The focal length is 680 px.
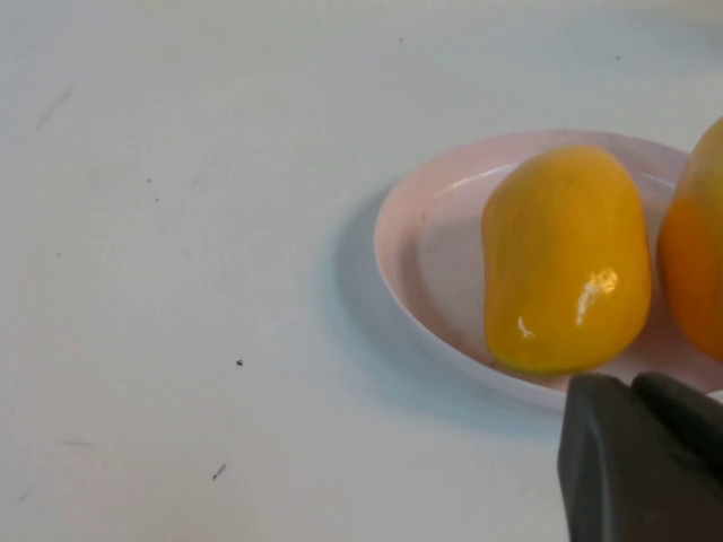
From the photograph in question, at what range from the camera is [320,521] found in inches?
9.20

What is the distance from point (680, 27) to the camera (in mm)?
524

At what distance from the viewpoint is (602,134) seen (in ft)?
1.217

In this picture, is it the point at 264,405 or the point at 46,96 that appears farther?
the point at 46,96

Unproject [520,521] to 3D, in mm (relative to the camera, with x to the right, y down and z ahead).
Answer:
(54, 79, 231)

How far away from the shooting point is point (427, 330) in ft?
0.881

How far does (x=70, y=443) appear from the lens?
26.2cm

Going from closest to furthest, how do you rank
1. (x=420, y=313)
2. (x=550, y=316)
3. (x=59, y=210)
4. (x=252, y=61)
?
1. (x=550, y=316)
2. (x=420, y=313)
3. (x=59, y=210)
4. (x=252, y=61)

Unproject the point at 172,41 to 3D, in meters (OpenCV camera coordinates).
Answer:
(-0.146, -0.194, 0.545)

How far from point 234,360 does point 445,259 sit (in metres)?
0.112

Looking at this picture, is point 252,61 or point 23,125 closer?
point 23,125

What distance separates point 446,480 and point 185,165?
0.254 metres

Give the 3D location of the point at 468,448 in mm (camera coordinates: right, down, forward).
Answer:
(41, 60, 253)

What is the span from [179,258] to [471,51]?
0.944 feet

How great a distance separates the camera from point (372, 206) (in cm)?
36.9

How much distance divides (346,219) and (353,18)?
275mm

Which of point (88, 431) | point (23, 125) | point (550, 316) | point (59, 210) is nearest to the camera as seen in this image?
point (550, 316)

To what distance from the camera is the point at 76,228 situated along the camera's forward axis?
36.5 centimetres

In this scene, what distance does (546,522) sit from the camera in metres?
0.230

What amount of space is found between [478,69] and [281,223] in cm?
21.3

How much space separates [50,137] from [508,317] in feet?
1.089

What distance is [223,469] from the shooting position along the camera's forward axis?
0.250 meters

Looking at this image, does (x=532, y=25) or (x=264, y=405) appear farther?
(x=532, y=25)
